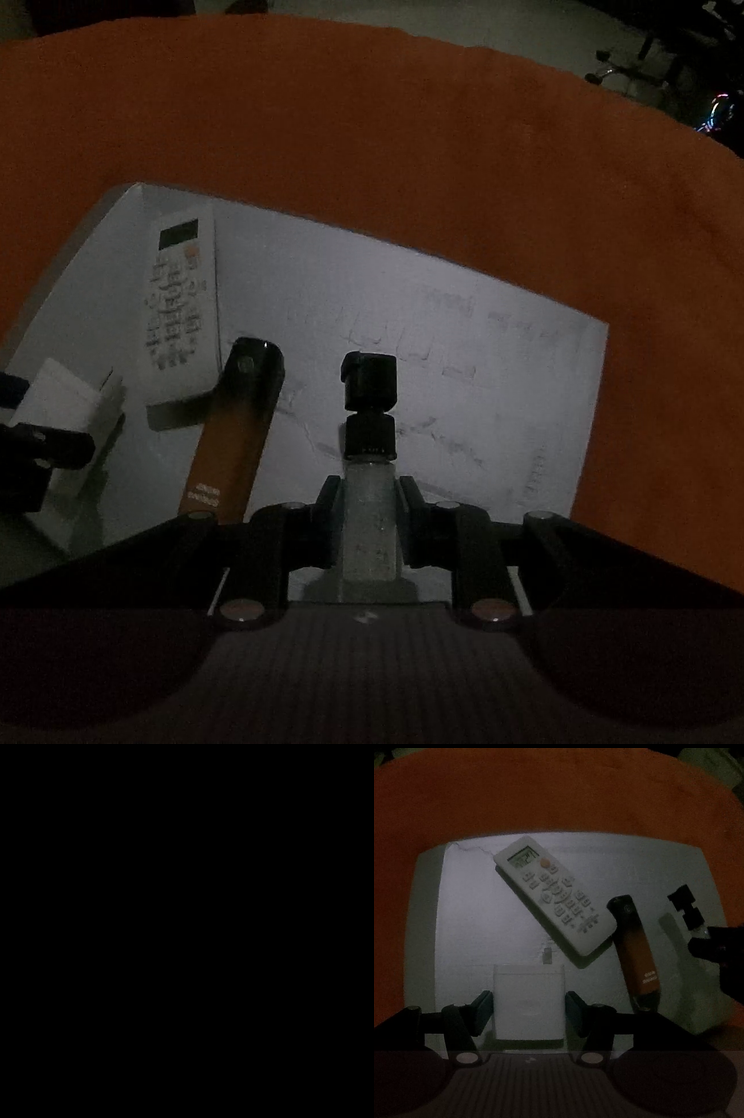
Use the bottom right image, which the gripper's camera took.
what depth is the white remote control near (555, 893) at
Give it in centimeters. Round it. 18 cm.
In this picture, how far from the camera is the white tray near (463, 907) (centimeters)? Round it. 21 cm.
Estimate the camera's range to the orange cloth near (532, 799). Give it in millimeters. 256 mm.
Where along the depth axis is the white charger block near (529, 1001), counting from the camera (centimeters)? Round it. 14 cm.
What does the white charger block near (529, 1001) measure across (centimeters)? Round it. 5 cm.
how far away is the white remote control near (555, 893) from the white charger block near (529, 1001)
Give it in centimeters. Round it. 10 cm.
